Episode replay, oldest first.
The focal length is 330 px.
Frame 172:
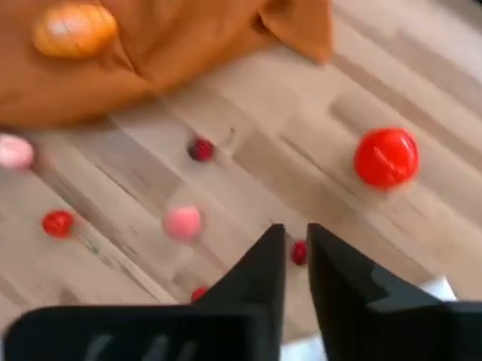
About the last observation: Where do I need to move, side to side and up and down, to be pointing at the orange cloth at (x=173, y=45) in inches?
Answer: 3.9 inches to the left, then 2.7 inches up
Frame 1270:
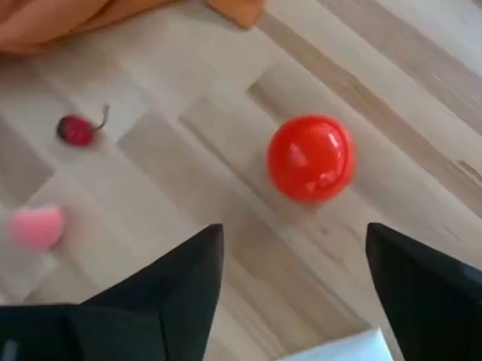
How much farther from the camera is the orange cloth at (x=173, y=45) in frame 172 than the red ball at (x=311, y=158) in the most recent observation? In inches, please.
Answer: 4.5 inches
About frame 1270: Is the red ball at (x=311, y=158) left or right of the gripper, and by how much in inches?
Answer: 0.6 inches to the right
